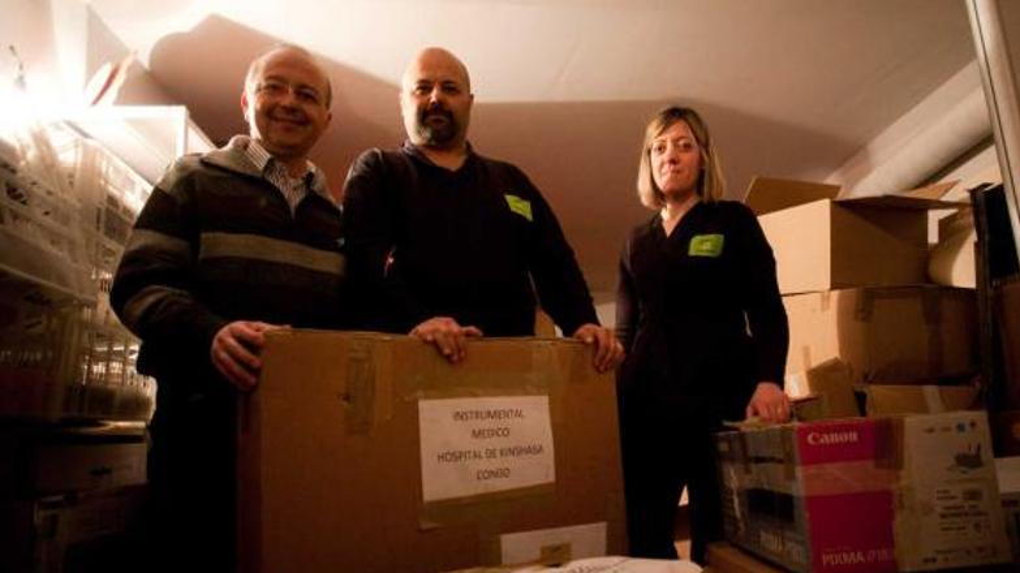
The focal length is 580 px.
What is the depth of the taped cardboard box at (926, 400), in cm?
173.7
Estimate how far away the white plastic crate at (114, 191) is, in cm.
135.4
